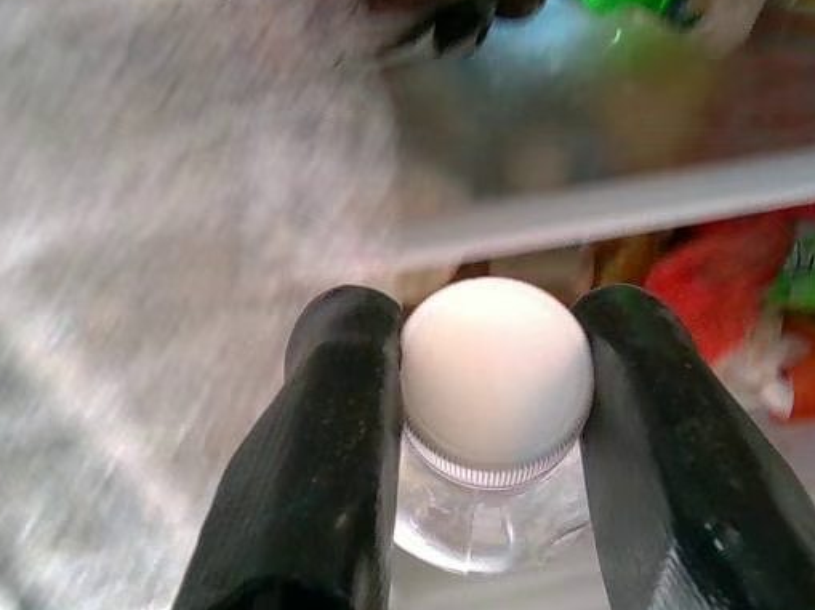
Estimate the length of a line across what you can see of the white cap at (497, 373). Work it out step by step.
Actual span ≈ 2.9 cm
Edge pixels: (497, 277), (497, 487)
Span in pixels = 487 − 277 = 210 px
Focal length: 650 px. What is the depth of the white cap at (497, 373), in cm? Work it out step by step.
Depth = focal length × actual span ÷ span in pixels = 650 × 2.9 ÷ 210 = 9.0 cm
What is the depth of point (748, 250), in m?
0.453
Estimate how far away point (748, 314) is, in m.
0.457
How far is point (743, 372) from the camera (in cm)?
47.3
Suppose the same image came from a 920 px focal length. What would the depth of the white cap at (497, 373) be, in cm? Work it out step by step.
Depth = focal length × actual span ÷ span in pixels = 920 × 2.9 ÷ 210 = 12.7 cm
